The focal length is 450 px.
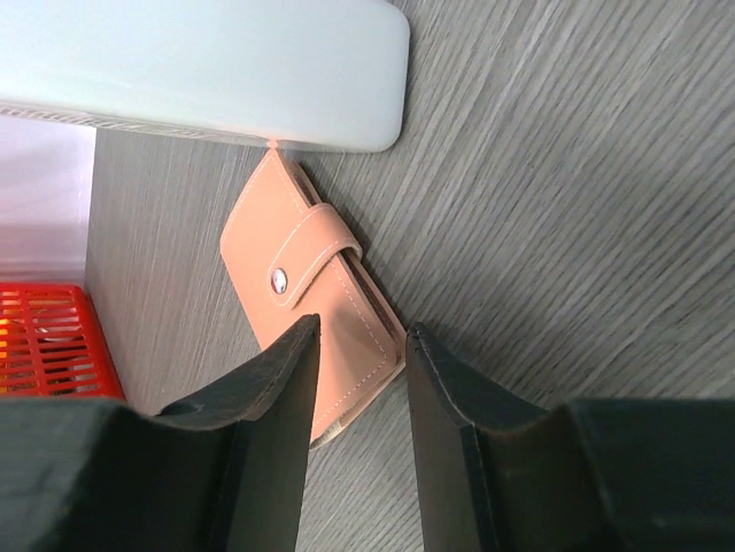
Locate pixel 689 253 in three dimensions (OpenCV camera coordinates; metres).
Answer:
(0.069, -0.005, 0.096)

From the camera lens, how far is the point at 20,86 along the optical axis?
79 millimetres

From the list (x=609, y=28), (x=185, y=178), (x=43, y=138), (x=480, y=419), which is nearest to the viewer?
(x=480, y=419)

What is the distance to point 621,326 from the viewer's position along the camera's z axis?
0.107m

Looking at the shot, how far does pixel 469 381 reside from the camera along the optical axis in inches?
3.63

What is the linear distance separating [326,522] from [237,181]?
174mm

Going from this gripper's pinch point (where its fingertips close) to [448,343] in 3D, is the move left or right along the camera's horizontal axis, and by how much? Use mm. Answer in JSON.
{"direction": "right", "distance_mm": 28}

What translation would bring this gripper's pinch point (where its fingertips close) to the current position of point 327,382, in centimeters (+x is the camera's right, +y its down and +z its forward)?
(-1.2, 2.0, 1.2)

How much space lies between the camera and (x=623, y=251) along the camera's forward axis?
10.5 cm

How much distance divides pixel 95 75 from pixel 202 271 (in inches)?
8.15

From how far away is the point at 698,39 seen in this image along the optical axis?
92 mm

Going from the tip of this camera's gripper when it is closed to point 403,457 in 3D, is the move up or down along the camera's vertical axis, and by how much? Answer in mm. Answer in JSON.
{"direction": "down", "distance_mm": 49}

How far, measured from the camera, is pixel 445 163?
14.0cm

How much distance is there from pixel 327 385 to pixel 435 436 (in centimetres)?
8.6

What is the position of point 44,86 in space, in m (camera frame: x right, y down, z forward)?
(-0.059, -0.034, 0.081)

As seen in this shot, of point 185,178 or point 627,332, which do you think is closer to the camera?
point 627,332

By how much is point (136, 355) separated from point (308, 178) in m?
0.314

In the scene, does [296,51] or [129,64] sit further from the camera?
[296,51]

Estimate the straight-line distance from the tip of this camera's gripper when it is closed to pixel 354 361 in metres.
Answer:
0.011

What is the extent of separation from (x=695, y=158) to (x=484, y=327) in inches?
2.63

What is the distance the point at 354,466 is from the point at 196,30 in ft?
0.535

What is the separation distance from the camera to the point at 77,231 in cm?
54.8

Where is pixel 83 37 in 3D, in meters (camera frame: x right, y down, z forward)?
(-0.051, -0.042, 0.079)

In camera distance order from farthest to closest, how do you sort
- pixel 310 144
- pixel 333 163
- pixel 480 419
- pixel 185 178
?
pixel 185 178, pixel 333 163, pixel 310 144, pixel 480 419

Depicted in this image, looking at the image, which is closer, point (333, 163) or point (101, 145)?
point (333, 163)

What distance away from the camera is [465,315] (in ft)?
0.456

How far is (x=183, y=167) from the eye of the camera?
291mm
